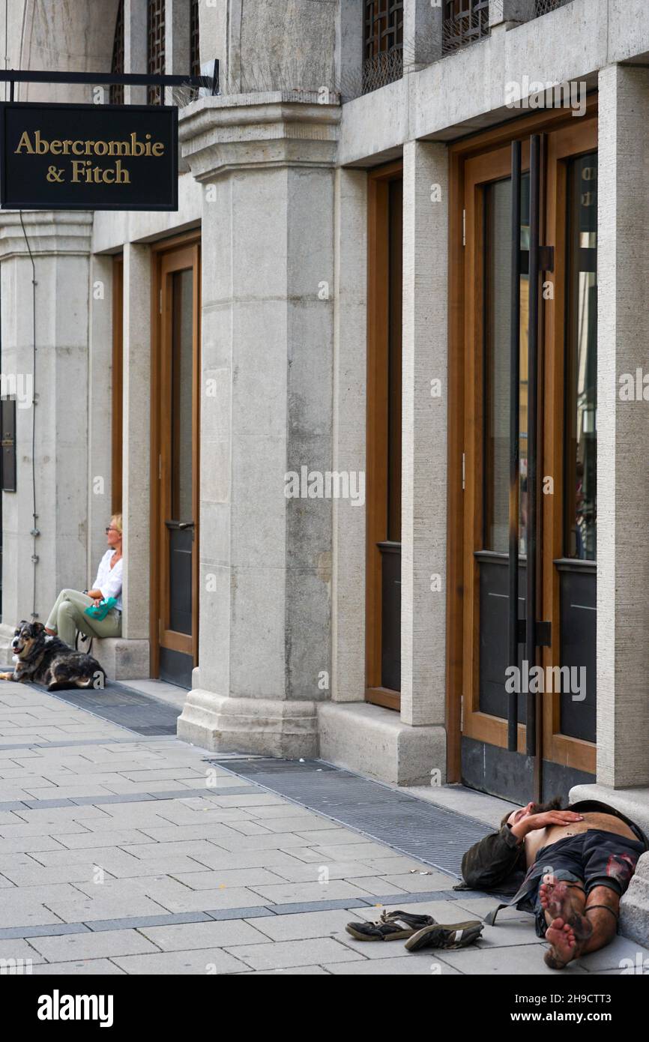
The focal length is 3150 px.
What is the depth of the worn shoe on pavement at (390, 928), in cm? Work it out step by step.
Opposite edges: (347, 933), (435, 920)
Real span ~ 33.5 cm
Span in pixels = sqrt((435 - 347)**2 + (933 - 920)**2) = 89 px
Distance = focal length * real span / span in pixels = 3150 * 33.5 / 89 = 1185.7 cm
